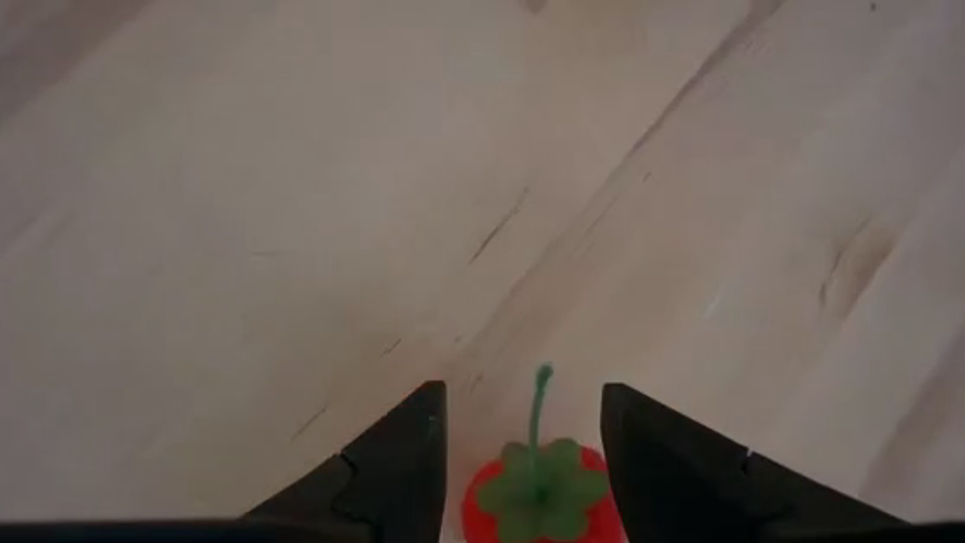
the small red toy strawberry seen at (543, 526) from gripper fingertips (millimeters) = 27
